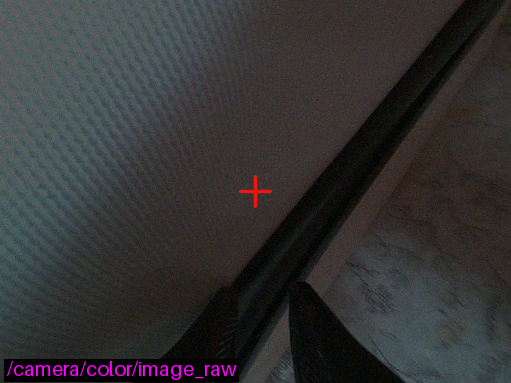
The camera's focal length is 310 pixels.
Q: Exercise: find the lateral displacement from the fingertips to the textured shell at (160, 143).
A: 2.0 cm left.
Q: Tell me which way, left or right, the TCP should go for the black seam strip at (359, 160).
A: Right.
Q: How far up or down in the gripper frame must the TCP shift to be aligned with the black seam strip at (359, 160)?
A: 2.8 cm up.
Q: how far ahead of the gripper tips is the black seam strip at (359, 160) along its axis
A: 4.5 cm.
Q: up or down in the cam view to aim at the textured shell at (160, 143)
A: Up.
